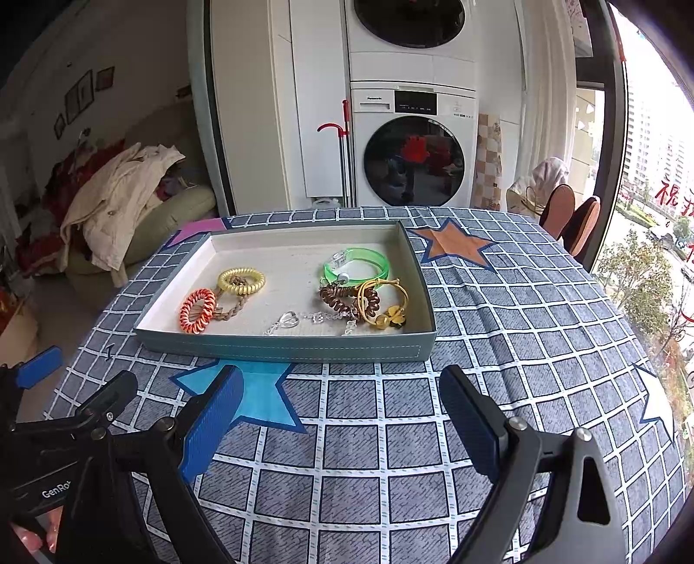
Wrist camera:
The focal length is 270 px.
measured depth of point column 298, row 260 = 34.6 cm
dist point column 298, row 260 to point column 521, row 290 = 29.0 cm
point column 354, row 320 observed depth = 24.2 cm
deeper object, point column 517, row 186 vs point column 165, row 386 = Point column 517, row 186
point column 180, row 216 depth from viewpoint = 84.2 cm
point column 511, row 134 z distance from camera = 102.9 cm
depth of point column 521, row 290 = 27.5 cm
